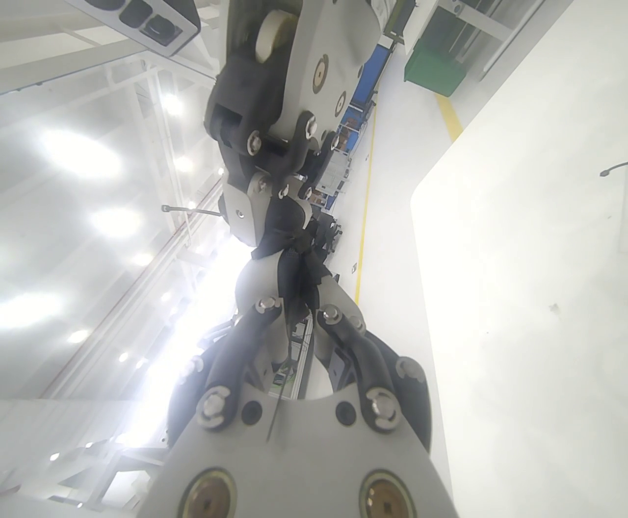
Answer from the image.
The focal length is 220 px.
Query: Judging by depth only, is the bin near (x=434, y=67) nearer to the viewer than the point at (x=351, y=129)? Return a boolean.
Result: True
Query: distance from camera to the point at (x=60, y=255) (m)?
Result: 7.11
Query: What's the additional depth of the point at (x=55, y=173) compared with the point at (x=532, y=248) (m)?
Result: 5.75
